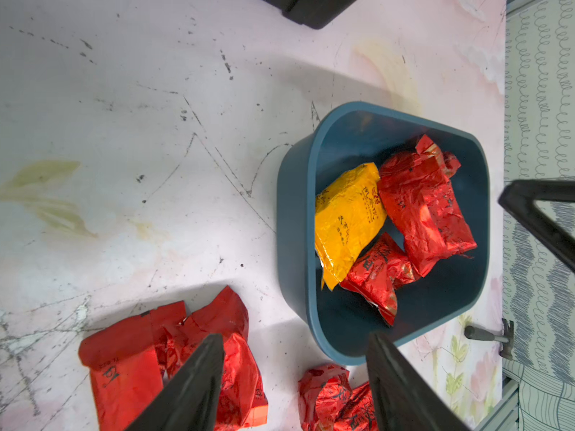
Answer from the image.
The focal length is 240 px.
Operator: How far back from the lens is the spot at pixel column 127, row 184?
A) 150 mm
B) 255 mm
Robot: A
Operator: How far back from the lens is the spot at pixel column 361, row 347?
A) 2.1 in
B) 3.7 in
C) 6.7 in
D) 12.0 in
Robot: C
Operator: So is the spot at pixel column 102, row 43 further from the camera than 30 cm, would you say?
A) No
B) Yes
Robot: A
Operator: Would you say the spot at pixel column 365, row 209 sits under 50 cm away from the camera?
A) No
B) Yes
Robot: B
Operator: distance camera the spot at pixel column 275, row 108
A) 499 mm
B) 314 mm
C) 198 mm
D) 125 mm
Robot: C
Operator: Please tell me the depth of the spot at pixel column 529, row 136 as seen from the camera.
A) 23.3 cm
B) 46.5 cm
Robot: B
